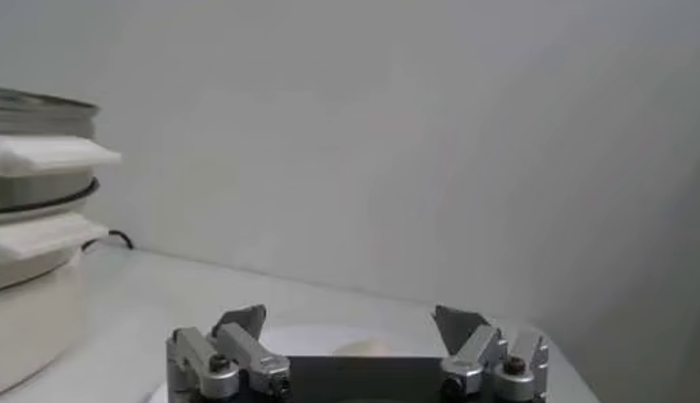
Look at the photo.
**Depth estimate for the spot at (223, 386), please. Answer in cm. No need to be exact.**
Around 14 cm.

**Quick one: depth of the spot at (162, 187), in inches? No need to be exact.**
Around 26 in.

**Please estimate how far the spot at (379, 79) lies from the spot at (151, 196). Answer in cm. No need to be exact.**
Around 38 cm.

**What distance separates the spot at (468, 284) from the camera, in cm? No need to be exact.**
Around 62 cm.

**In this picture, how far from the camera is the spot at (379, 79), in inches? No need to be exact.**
Around 23 in.

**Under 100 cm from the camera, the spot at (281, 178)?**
Yes.

